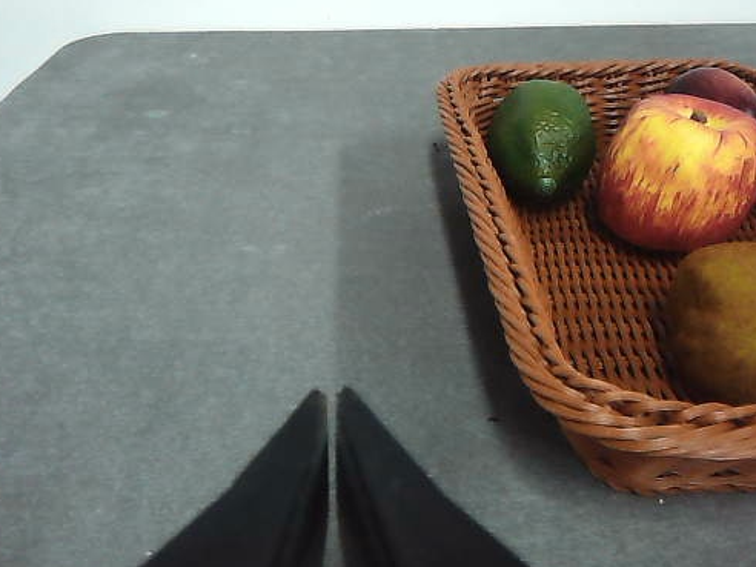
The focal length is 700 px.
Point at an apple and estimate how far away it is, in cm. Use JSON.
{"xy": [681, 175], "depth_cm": 30.6}
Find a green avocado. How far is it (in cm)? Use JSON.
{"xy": [541, 132], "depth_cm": 35.7}
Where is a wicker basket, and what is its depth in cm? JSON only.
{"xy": [578, 295], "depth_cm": 31.9}
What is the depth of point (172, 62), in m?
0.635
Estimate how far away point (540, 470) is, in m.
0.251
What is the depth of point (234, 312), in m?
0.329
